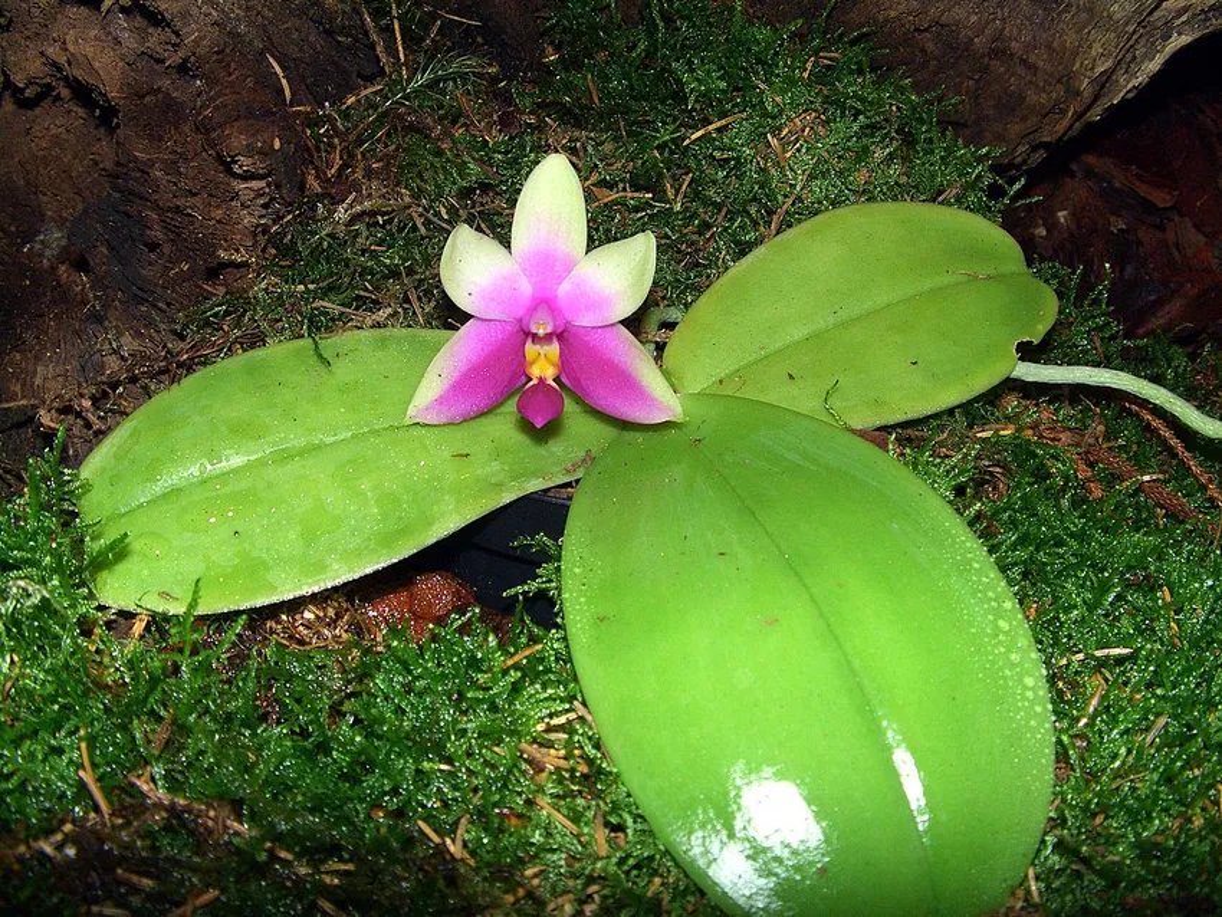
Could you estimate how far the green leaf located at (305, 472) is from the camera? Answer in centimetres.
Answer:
roughly 27 centimetres
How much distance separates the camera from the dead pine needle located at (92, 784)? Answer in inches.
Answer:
roughly 10 inches
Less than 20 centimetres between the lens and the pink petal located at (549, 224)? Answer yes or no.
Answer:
no
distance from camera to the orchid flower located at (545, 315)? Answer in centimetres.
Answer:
roughly 26 centimetres
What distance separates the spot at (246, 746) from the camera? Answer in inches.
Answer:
roughly 10 inches
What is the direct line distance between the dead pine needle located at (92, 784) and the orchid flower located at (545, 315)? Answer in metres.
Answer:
roughly 0.12 metres
